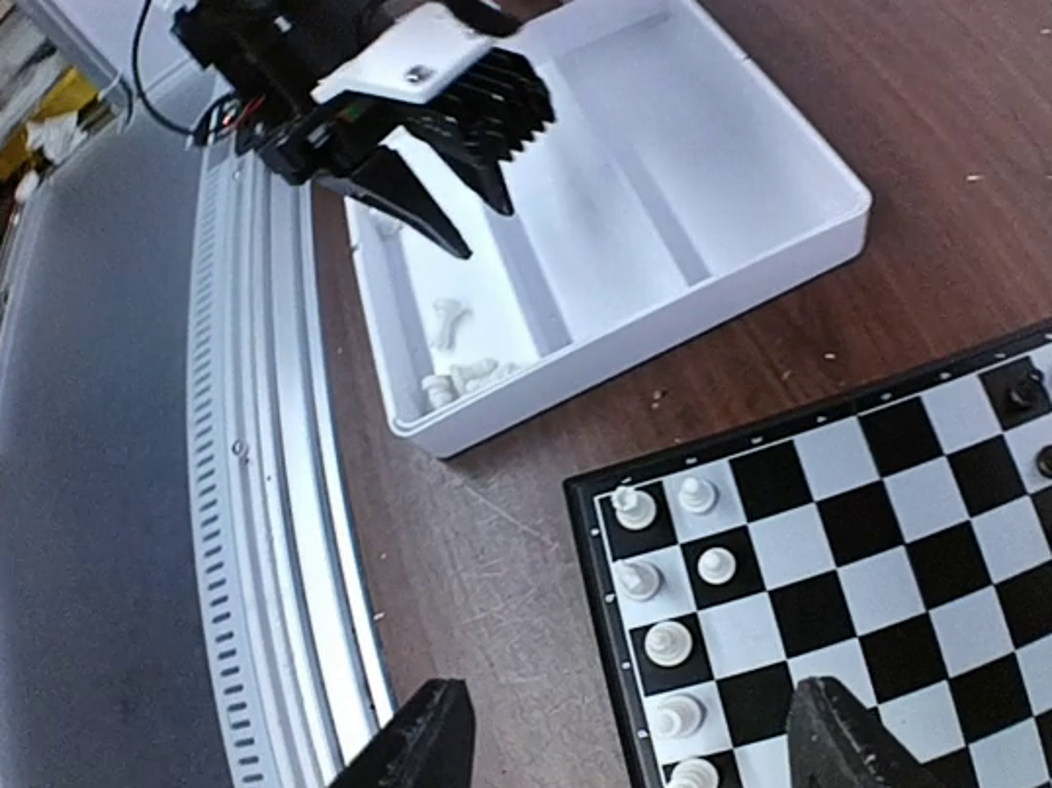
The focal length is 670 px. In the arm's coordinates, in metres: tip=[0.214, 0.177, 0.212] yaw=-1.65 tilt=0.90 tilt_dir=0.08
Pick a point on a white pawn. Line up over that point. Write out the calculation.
White pawn: pixel (695, 779)
Where the gripper would land: (719, 687)
Gap right in the image ≈ -0.010 m
Gap up in the image ≈ -0.040 m
Image right, in the arm's axes = (cos(yaw), sin(yaw)) = (cos(-1.65), sin(-1.65)) = (-0.079, -0.997)
Image up, in the arm's axes = (-sin(yaw), cos(yaw)) = (0.997, -0.079)
Move = gap right · image right + gap up · image up = -0.010 · (-0.079, -0.997) + (-0.040) · (0.997, -0.079) = (-0.039, 0.013) m
Goal = tip + move = (0.214, 0.177) + (-0.039, 0.013) = (0.175, 0.190) m
Distance to move = √((-0.039)² + 0.013²) = 0.041 m
Lined up already (within 0.02 m)? 0.041 ≥ 0.02, so no
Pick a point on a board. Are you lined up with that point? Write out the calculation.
Board: pixel (894, 525)
Where the gripper would land: (719, 687)
Gap right in the image ≈ 0.081 m
Gap up in the image ≈ 0.064 m
Image right, in the arm's axes = (cos(yaw), sin(yaw)) = (cos(-1.65), sin(-1.65)) = (-0.079, -0.997)
Image up, in the arm's axes = (-sin(yaw), cos(yaw)) = (0.997, -0.079)
Move = gap right · image right + gap up · image up = 0.081 · (-0.079, -0.997) + 0.064 · (0.997, -0.079) = (0.057, -0.086) m
Goal = tip + move = (0.214, 0.177) + (0.057, -0.086) = (0.271, 0.091) m
Distance to move = √(0.057² + (-0.086)²) = 0.103 m
Lined up (within 0.02 m)? 0.103 ≥ 0.02, so no
